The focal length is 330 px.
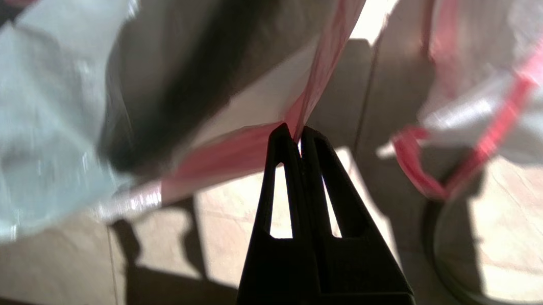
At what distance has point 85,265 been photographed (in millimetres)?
495

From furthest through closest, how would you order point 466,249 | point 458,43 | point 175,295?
point 175,295 > point 466,249 > point 458,43

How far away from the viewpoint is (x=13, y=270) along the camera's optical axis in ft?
1.72

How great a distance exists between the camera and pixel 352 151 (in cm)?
35.9

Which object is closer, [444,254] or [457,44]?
[457,44]

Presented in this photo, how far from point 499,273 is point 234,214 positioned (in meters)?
0.33

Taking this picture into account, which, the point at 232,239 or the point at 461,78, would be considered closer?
the point at 461,78

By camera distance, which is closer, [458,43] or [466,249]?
[458,43]

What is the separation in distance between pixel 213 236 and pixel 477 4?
0.38 meters

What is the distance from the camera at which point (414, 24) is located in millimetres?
299

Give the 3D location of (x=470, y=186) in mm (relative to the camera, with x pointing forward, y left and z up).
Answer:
(353, -215, -36)

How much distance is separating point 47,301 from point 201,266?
29.5 centimetres

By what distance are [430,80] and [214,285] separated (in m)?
0.38

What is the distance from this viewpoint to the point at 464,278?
402mm

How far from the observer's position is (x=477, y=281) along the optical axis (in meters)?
0.40

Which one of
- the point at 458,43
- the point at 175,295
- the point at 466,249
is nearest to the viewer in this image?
the point at 458,43

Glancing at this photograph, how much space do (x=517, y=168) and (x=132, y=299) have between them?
0.54m

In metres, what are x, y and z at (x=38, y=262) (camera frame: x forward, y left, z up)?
(0.508, 0.360, -0.171)

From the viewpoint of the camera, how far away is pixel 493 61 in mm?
296

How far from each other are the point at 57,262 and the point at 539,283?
65.6cm

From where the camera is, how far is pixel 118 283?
49.9 centimetres

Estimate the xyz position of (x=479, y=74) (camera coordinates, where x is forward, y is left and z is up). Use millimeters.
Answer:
(303, -194, 73)

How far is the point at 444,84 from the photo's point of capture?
315 millimetres
